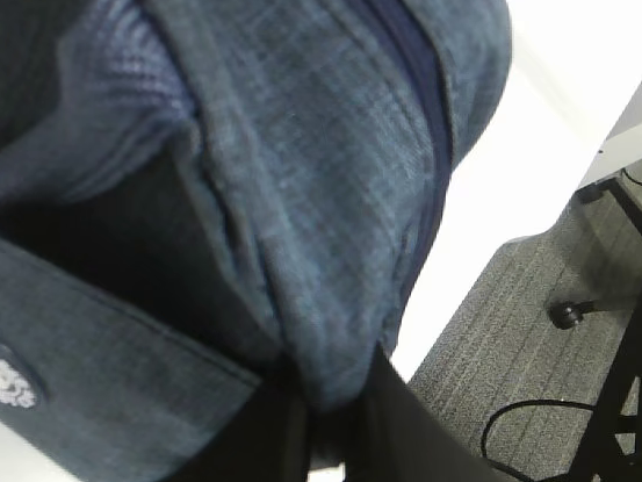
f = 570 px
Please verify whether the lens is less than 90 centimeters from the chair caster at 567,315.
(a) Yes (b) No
b

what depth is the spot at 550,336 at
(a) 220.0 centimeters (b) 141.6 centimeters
b

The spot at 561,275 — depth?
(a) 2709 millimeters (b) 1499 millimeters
b

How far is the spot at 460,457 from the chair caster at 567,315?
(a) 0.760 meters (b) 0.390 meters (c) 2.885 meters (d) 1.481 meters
d

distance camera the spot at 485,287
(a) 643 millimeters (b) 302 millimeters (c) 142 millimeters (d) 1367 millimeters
d

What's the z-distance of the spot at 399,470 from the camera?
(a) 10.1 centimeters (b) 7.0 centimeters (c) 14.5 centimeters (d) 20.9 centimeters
b

